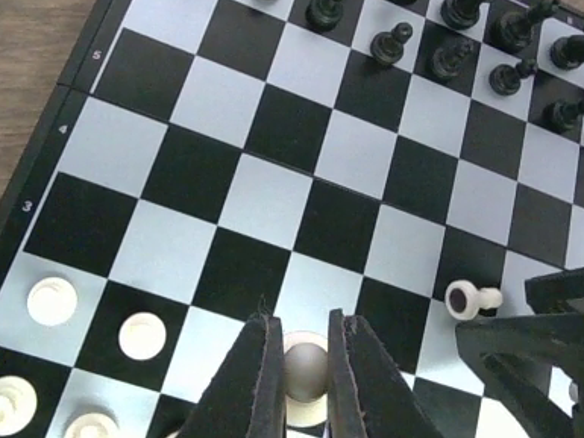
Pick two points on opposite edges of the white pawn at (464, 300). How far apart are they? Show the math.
Actual size ~ 2.4 cm
Endpoints: (445, 300), (501, 300)
Apparent size = 501 - 445 = 56 px
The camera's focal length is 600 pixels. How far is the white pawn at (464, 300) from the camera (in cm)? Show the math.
Distance from the camera = focal length * actual size / apparent size = 600 * 2.4 / 56 = 25.7 cm
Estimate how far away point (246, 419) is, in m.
0.062
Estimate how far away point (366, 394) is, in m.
0.066
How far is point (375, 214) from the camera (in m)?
0.252
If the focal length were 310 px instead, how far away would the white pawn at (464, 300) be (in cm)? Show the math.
Distance from the camera = focal length * actual size / apparent size = 310 * 2.4 / 56 = 13.3 cm
